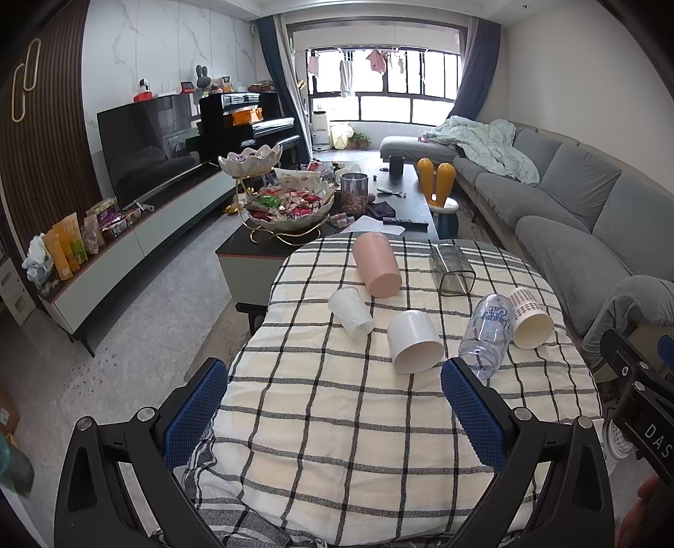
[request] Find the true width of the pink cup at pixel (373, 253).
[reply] 66 millimeters
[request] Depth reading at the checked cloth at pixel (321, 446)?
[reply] 252 millimeters
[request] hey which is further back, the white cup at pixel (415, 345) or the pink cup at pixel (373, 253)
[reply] the pink cup
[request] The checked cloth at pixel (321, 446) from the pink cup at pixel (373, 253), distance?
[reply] 307 millimeters
